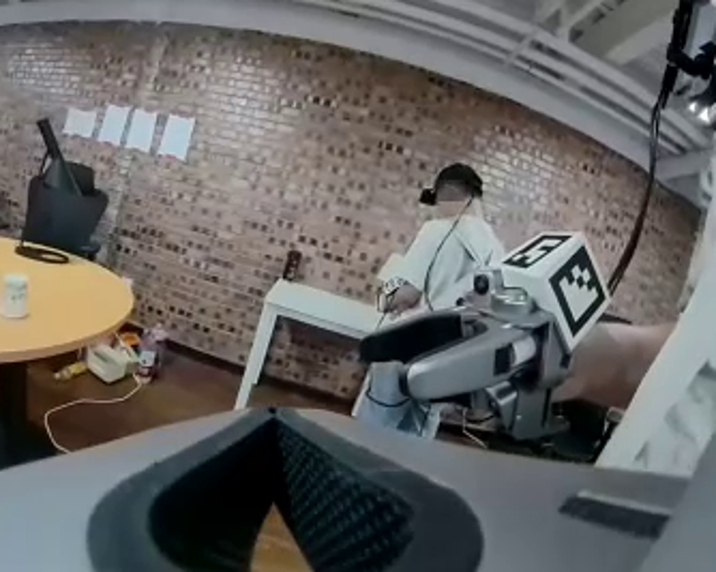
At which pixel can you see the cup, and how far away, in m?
(16,290), 0.448 m

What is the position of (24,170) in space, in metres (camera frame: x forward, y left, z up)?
(1.627, 2.648, 0.938)

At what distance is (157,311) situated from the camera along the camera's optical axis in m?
1.979

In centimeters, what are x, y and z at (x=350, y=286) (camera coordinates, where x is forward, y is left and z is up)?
(210.4, 4.6, -0.1)

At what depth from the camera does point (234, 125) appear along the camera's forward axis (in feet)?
6.062

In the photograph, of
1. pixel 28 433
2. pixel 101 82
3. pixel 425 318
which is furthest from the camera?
pixel 101 82

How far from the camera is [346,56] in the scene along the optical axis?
186.2 cm

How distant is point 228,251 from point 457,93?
1.865m

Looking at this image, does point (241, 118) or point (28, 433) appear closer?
point (28, 433)

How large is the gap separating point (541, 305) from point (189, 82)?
241.0 centimetres

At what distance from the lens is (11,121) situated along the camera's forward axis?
1522 mm

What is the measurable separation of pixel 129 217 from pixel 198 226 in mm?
539

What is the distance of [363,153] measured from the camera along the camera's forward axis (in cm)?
197.7

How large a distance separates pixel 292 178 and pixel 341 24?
3.705ft

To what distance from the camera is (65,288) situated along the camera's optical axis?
0.714 m

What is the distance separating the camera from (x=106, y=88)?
164.9 cm

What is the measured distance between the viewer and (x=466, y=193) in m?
1.539

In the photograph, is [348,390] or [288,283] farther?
[348,390]
